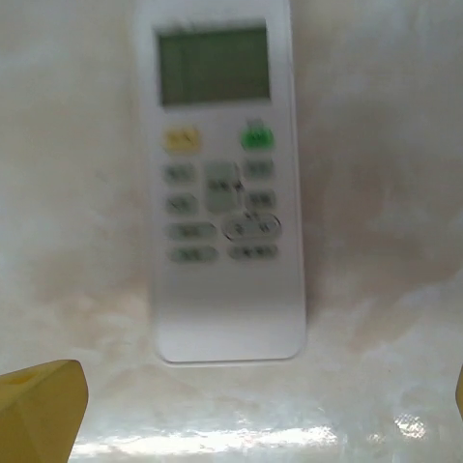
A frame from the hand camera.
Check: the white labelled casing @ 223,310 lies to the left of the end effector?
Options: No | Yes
Yes
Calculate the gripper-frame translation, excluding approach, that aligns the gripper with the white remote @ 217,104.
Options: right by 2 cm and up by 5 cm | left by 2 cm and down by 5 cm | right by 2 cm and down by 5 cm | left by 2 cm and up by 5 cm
left by 2 cm and up by 5 cm
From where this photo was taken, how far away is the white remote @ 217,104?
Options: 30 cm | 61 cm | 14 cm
14 cm
